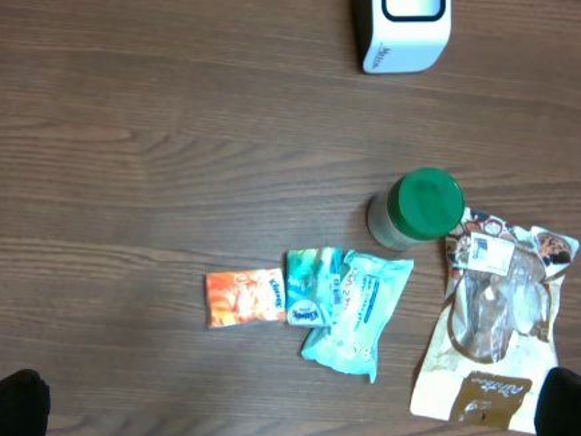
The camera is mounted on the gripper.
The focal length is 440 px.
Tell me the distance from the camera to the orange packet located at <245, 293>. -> 16.2 inches.
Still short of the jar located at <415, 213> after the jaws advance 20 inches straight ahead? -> No.
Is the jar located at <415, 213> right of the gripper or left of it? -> Right.
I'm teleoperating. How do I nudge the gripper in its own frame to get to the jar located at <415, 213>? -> 4.9 inches to the right / 3.1 inches down / 11.6 inches forward.
